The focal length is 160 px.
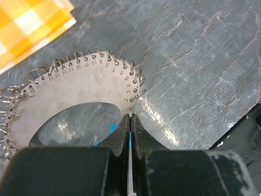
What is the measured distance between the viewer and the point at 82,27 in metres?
0.206

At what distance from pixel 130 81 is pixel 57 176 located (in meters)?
0.167

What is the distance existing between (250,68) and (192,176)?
0.970 ft

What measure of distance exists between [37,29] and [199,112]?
242 mm

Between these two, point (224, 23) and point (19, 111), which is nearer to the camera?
point (19, 111)

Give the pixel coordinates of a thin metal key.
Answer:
[130, 111]

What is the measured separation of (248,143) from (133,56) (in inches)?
9.00

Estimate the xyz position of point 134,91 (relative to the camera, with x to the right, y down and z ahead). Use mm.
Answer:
(2, -8, 192)

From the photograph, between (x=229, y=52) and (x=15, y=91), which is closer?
(x=15, y=91)

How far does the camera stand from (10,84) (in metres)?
0.191

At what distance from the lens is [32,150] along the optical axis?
0.033m

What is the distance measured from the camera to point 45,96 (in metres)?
0.195

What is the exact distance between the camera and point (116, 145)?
0.265 feet

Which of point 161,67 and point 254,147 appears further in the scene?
point 254,147

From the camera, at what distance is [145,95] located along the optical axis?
0.733 ft

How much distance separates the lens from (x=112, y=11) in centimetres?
21.3

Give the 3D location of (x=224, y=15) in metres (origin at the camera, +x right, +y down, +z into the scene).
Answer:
(0.142, -0.128, 0.246)

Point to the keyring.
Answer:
[85, 88]

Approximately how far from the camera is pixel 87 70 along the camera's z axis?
19.8 centimetres
